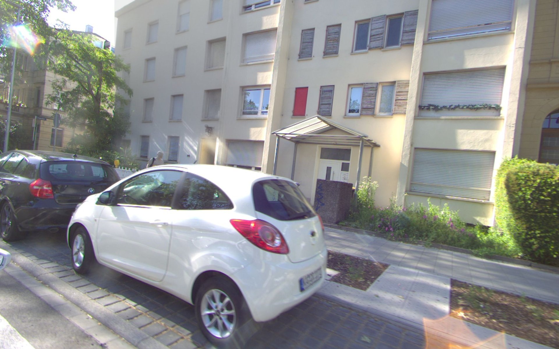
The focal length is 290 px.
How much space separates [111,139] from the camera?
2064 cm

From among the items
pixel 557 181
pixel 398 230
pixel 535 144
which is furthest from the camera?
pixel 535 144

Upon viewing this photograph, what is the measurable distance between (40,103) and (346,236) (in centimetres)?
3689

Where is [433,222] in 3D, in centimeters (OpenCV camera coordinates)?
(420, 108, 791)

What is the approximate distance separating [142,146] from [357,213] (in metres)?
17.8

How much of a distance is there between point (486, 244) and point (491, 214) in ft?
9.40

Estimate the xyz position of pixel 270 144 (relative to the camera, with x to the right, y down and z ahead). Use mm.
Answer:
(-490, -1810, 14398)

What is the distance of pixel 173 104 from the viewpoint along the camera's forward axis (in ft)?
64.6

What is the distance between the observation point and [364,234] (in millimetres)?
8296

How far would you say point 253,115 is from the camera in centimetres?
1528

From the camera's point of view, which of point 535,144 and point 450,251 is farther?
point 535,144

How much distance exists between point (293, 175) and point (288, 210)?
10.8m

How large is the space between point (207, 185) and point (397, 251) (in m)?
5.27

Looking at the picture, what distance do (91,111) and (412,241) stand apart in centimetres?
2228

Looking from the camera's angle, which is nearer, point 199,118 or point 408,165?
point 408,165

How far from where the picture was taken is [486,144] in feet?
32.5

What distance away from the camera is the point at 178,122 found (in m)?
19.1

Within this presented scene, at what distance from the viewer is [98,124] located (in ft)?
70.2

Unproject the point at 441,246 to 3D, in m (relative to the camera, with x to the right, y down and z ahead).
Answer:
(4.09, 1.58, 7.32)

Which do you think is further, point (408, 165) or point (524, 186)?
point (408, 165)

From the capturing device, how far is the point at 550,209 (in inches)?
242

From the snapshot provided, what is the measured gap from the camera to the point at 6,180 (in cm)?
446

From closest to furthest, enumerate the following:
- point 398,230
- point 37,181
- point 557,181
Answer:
point 37,181 < point 557,181 < point 398,230
